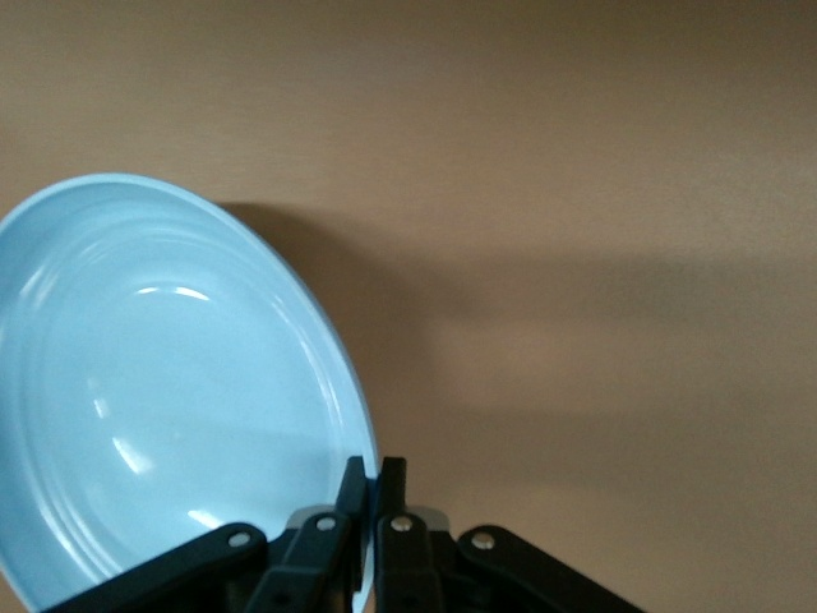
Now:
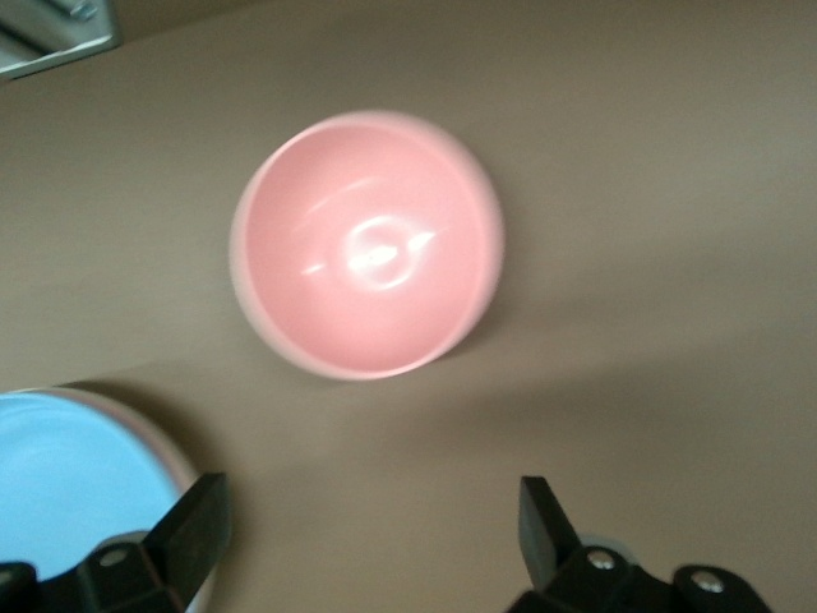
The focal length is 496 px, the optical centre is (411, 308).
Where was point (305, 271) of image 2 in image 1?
out of view
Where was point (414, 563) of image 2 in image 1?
out of view
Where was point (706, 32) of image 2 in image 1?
[226, 78]
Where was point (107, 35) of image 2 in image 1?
out of view
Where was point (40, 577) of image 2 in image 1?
on the gripper
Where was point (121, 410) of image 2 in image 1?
out of view
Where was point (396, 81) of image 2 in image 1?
out of view
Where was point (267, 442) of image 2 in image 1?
out of view
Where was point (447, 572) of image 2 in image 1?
out of view
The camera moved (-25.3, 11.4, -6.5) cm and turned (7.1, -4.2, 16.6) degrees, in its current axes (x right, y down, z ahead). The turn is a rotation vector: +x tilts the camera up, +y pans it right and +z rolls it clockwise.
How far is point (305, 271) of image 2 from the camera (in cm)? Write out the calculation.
Match in image 1: out of view, so can't triangulate
Depth ≈ 28.6 cm
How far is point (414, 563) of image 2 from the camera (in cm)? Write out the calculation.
Match in image 1: out of view, so can't triangulate
Depth ≈ 31.5 cm
